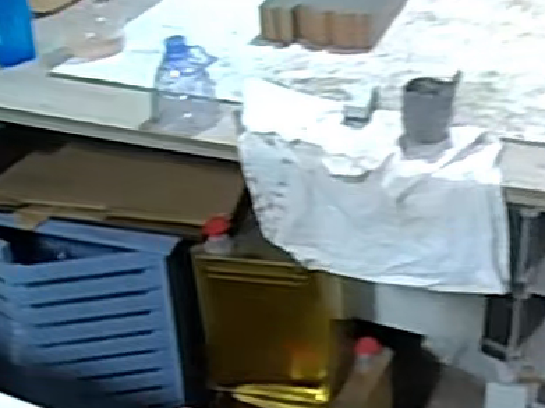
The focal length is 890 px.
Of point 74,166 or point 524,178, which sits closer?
point 524,178

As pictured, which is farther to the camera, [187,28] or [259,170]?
[187,28]

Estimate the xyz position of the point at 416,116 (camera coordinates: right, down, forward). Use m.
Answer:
(0.184, -0.113, 1.151)

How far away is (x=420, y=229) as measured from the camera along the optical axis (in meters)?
1.128

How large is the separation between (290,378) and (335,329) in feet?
0.390

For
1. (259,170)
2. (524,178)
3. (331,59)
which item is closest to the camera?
(524,178)

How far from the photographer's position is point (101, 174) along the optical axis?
151.8cm

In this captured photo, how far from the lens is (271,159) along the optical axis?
1168 mm

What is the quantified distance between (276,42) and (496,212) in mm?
553

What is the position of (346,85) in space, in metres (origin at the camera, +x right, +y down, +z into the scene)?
(0.108, -0.173, 1.305)

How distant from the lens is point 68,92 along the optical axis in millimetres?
1382

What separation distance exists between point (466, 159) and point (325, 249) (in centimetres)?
22.6

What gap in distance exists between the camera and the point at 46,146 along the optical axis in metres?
1.514

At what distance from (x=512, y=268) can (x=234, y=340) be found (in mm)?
599

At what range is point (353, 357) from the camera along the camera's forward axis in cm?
161.1

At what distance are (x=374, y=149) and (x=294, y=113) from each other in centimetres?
14.3

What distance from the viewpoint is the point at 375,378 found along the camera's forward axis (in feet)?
5.379

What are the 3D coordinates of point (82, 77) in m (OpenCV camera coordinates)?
(-0.303, -0.203, 1.405)

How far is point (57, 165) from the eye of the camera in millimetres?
1536

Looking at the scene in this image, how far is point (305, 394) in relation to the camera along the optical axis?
1588 millimetres

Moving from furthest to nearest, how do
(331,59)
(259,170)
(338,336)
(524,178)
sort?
(338,336) > (331,59) > (259,170) > (524,178)

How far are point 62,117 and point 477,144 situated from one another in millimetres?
630

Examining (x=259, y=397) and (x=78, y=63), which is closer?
(x=78, y=63)
